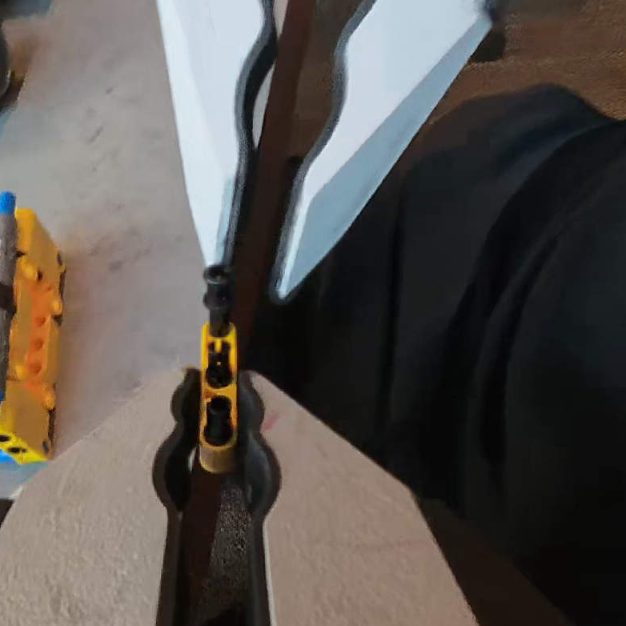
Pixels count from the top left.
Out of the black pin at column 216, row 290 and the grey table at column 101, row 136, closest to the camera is the black pin.
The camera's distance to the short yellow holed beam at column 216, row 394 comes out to 0.131m.
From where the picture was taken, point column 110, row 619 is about 0.068m away.
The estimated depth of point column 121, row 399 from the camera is 0.174m.
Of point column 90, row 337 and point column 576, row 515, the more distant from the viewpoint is point column 90, row 337.
